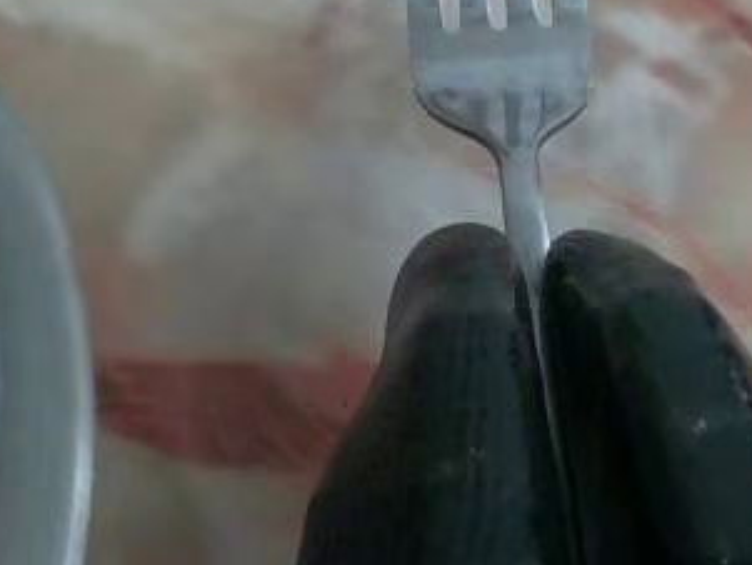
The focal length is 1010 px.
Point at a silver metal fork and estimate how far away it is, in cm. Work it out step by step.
Position in the image: (508, 83)
Edge pixels: (412, 55), (589, 44)
Apparent size = sqrt((589 - 412)**2 + (55 - 44)**2) = 177 px
True size ~ 2.4 cm
Distance from the camera = focal length * true size / apparent size = 1010 * 2.4 / 177 = 13.7 cm
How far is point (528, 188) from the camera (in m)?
0.12
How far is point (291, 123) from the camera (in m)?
0.17
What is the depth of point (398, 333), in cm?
7.9
